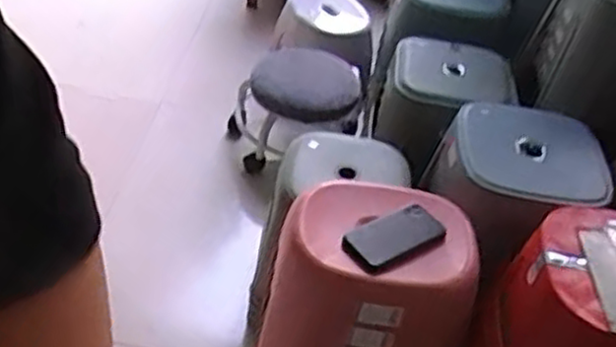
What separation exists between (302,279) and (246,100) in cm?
93.1

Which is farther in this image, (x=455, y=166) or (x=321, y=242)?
(x=455, y=166)

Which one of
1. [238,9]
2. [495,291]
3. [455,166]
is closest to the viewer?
[495,291]

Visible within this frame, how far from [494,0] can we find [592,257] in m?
0.877

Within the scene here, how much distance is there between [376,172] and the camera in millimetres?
1461

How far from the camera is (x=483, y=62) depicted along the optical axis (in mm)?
1628

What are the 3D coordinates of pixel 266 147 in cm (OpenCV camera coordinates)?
(-10.9, -6.9, 186.3)

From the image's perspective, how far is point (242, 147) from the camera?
1.896 m

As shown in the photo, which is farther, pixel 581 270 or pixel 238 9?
pixel 238 9

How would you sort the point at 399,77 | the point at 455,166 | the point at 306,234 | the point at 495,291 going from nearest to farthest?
the point at 306,234, the point at 495,291, the point at 455,166, the point at 399,77

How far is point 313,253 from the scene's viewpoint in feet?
3.426

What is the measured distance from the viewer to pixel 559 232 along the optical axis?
116.4 centimetres

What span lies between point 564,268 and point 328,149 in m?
0.550

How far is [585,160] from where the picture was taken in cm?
133.9

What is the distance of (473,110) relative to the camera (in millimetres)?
1434

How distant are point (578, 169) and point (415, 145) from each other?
397 mm

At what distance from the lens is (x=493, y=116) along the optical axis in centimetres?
142.3

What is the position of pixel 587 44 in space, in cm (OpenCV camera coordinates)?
(59.6, -27.6, 157.3)

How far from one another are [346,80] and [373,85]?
9.1 cm

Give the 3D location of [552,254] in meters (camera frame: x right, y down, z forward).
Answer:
(0.372, 0.124, 1.125)

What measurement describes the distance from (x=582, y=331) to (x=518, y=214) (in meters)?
0.258

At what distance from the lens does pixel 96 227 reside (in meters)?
0.342

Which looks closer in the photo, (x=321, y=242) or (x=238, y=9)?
(x=321, y=242)
